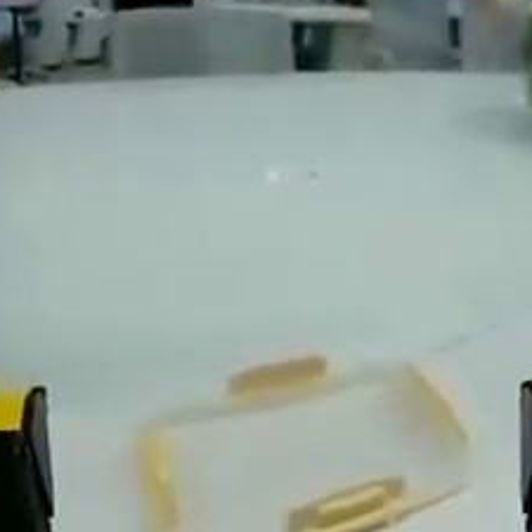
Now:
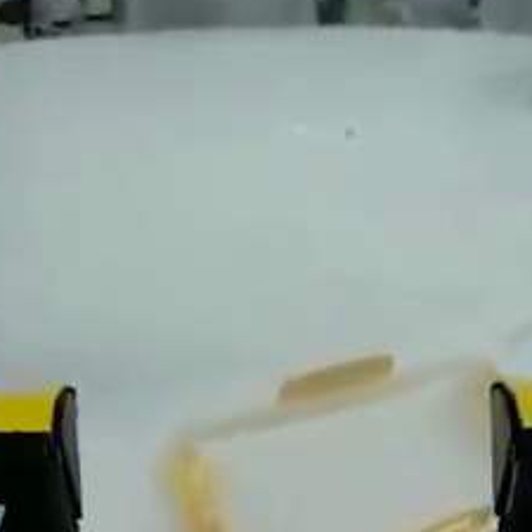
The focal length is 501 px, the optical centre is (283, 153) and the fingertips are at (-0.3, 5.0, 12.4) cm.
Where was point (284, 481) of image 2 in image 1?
[231, 457]
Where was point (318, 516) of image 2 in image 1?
[257, 485]
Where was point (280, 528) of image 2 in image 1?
[225, 494]
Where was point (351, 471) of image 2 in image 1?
[288, 450]
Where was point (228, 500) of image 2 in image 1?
[182, 471]
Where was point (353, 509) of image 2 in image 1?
[288, 480]
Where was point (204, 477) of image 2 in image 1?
[161, 453]
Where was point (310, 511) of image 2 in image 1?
[251, 481]
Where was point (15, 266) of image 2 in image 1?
[11, 287]
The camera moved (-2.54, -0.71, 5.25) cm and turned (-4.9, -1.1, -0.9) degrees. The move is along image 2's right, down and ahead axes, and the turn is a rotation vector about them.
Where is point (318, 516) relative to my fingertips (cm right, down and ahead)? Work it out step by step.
In image 1: (257, 485)
Lens distortion: too large to triangulate
Depth ≈ 17.5 cm
Right of the camera ≈ 1.5 cm
Down from the camera ≈ 15.8 cm
From the fingertips = (right, down, depth) − fingertips = (1.5, 15.8, 17.5) − (-0.3, 5.0, 12.4) = (1.8, 10.8, 5.1) cm
Would the fingertips close on that exact spot? no
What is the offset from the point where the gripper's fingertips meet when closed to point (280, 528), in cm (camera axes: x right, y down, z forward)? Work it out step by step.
In image 1: (225, 494)
Lens distortion: too large to triangulate
Depth ≈ 16.9 cm
Right of the camera ≈ -0.1 cm
Down from the camera ≈ 16.0 cm
From the fingertips = (right, down, depth) − fingertips = (-0.1, 16.0, 16.9) − (-0.3, 5.0, 12.4) = (0.2, 11.0, 4.5) cm
Would the fingertips close on that exact spot? no
